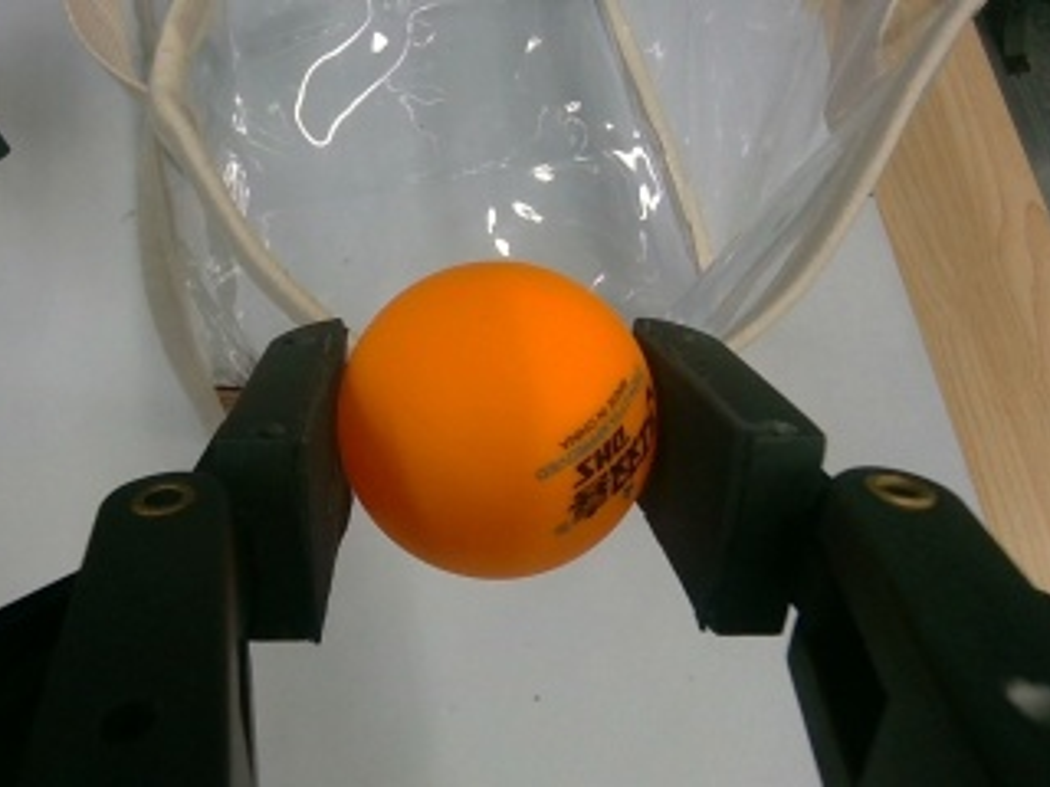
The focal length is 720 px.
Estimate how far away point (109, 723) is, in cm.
4.9
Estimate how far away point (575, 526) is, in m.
0.090
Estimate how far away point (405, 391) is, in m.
0.090
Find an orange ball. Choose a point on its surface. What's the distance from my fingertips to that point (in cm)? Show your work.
Where the fingertips would meet: pixel (495, 434), depth ≈ 11.2 cm
Orange ball: pixel (493, 398), depth ≈ 8.6 cm
Ahead = object depth − fingertip depth = 8.6 − 11.2 = -2.6 cm
Right of the fingertips ≈ -0.2 cm
Down from the fingertips ≈ -0.6 cm
Total distance = √(ahead² + right² + down²) = √((-2.6)² + (-0.2)² + (-0.6)²) = 2.7 cm
